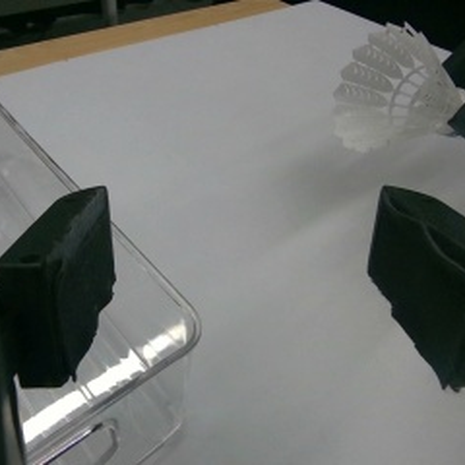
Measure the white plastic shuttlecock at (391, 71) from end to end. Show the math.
Physical size ≈ 5.7 cm
Opposite edges: (383, 32), (406, 138)
Apparent size = √((406 - 383)² + (138 - 32)²) = 108 px
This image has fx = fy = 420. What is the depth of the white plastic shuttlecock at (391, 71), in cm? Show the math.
Depth = focal length × physical size / apparent size = 420 × 5.7 / 108 = 22.2 cm
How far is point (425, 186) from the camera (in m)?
0.320
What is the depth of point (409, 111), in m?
0.229
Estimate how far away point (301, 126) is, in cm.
36.5
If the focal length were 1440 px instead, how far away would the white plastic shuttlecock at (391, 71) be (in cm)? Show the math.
Depth = focal length × physical size / apparent size = 1440 × 5.7 / 108 = 76.0 cm
